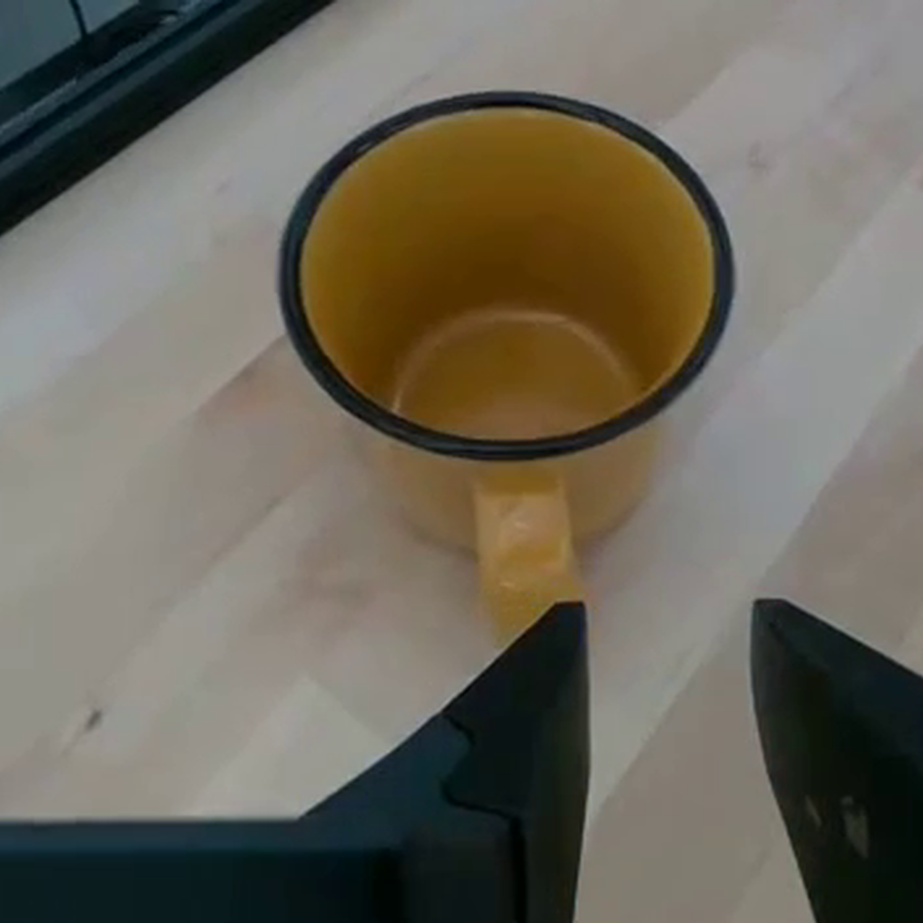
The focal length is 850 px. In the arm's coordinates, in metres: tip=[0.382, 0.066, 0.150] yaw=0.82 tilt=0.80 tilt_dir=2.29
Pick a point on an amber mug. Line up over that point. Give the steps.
Amber mug: pixel (508, 309)
Where the gripper would land: (565, 774)
Offset right in the picture: about -0.023 m
Offset up in the picture: about 0.156 m
Picture right, in the arm's axes = (cos(yaw), sin(yaw)) = (cos(0.82), sin(0.82)) = (0.682, 0.731)
Picture up, in the arm's axes = (-sin(yaw), cos(yaw)) = (-0.731, 0.682)
Move = offset right * picture right + offset up * picture up = -0.023 * (0.682, 0.731) + 0.156 * (-0.731, 0.682) = (-0.130, 0.090) m
Goal = tip + move = (0.382, 0.066) + (-0.130, 0.090) = (0.252, 0.156) m
Distance to move = sqrt((-0.130)^2 + 0.090^2) = 0.158 m
Lined up before moving (within 0.02 m)? 0.158 >= 0.02, so no
